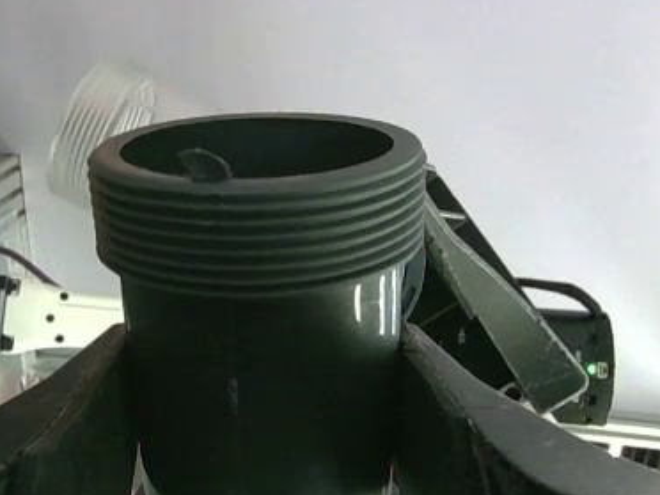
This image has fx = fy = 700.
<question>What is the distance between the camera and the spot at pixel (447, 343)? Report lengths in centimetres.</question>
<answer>about 27.1 cm</answer>
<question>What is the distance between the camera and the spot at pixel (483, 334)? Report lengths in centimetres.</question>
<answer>about 25.0 cm</answer>
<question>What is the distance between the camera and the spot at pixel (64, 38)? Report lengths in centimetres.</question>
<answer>about 76.3 cm</answer>
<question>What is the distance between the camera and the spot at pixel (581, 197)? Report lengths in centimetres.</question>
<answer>about 80.4 cm</answer>
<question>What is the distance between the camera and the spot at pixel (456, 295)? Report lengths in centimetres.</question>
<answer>about 24.8 cm</answer>
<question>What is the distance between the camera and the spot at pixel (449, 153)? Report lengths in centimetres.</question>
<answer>about 79.3 cm</answer>
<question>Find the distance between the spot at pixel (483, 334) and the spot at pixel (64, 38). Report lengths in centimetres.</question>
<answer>about 68.0 cm</answer>
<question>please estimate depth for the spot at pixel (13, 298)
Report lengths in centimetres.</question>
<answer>about 54.4 cm</answer>
